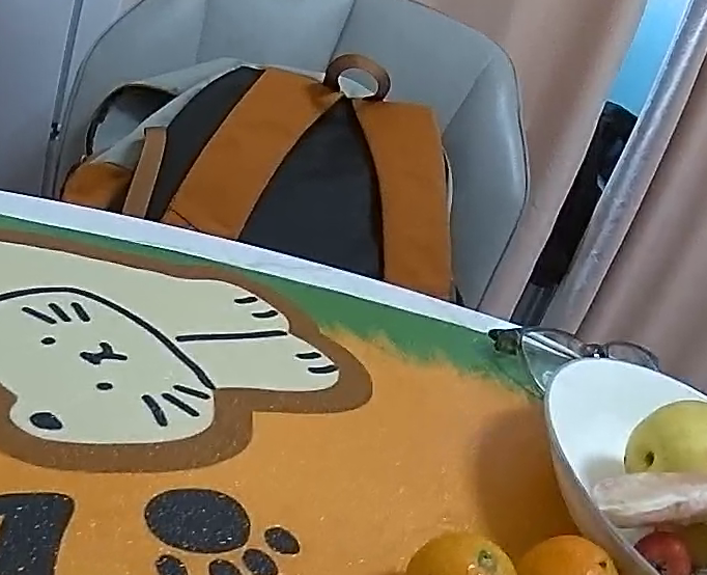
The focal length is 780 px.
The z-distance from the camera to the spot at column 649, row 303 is 173.8 cm.
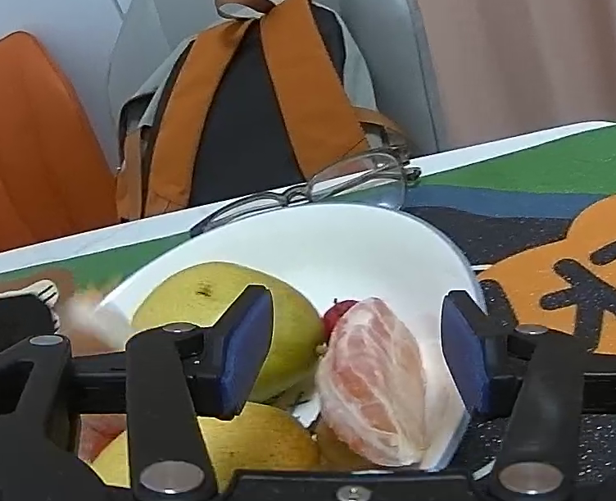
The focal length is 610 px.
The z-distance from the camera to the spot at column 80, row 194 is 103.4 cm.
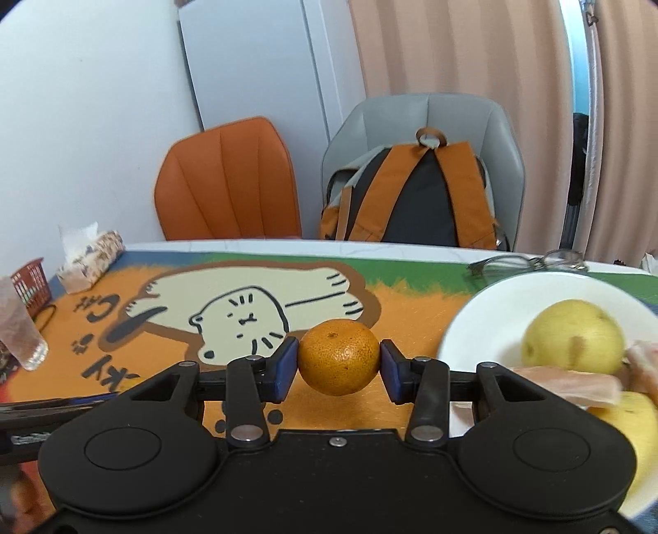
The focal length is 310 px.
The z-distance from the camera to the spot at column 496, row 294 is 20.8 cm.
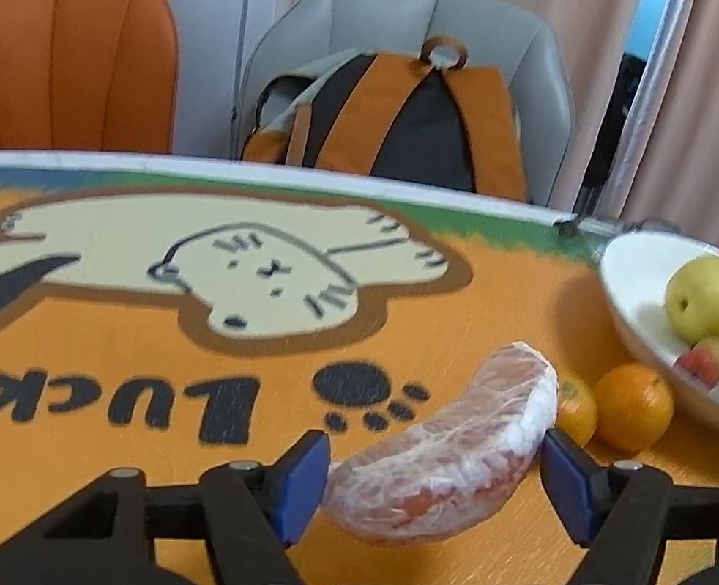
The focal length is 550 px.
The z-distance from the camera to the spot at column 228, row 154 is 101.5 cm.
